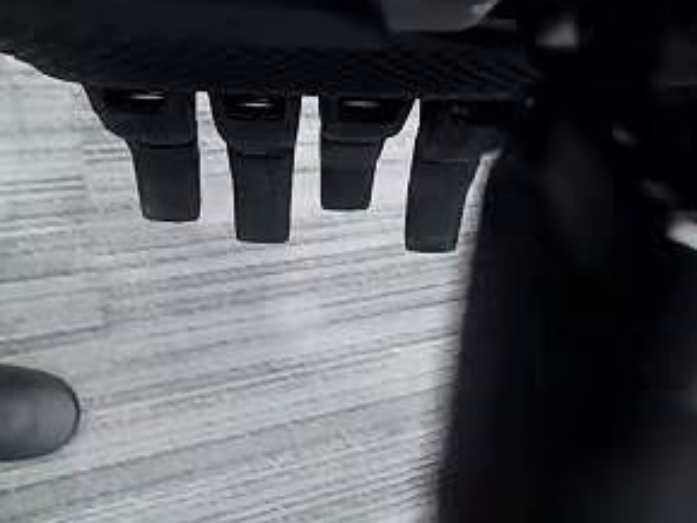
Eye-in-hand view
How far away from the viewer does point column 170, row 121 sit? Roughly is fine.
About 5 inches
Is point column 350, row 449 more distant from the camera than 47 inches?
No
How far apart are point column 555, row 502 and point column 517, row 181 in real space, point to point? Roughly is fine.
About 1 inch
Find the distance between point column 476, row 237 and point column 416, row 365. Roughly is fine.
About 24 inches
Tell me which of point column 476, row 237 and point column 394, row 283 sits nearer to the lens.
Point column 476, row 237
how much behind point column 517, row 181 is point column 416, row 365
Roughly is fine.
About 24 inches
